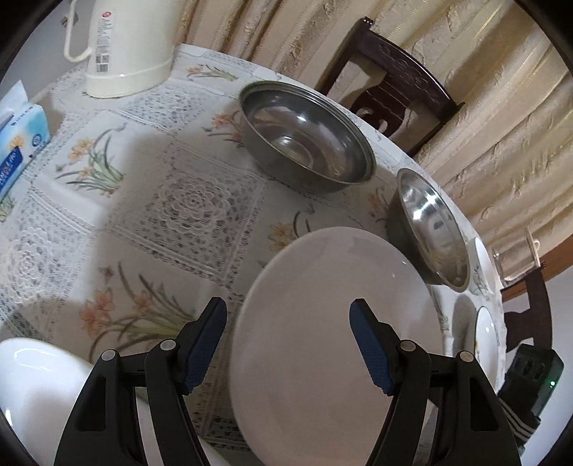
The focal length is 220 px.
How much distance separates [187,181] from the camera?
15.5cm

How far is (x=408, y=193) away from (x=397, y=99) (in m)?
0.462

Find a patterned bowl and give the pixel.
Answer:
[484,262]

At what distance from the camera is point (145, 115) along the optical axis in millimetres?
160

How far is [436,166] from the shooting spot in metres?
0.530

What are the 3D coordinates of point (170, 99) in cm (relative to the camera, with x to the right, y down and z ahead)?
(-13.1, -16.2, 18.3)

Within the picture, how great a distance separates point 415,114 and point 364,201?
56.6cm

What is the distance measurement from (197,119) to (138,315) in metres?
0.189

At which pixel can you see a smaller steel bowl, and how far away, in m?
[432, 229], 0.262 m

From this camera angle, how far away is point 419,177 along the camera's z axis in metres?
0.244

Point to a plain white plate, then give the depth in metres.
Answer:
(333, 344), 0.146 metres

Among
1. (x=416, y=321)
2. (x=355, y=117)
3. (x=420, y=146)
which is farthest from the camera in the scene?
(x=420, y=146)

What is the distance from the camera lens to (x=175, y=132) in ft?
0.552

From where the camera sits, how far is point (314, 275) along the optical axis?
0.149 meters

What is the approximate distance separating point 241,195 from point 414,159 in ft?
2.017

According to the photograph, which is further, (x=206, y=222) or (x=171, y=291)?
(x=206, y=222)

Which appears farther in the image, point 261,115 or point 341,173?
point 341,173

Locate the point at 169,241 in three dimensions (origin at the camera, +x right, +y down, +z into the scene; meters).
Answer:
(-0.077, -0.001, 0.130)

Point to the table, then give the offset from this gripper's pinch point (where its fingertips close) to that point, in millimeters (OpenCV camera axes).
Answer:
(186,212), offset (-71, -57, 14)

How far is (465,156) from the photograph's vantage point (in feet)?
1.506

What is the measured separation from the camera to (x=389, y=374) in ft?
0.199

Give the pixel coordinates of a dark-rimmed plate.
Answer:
(487, 335)
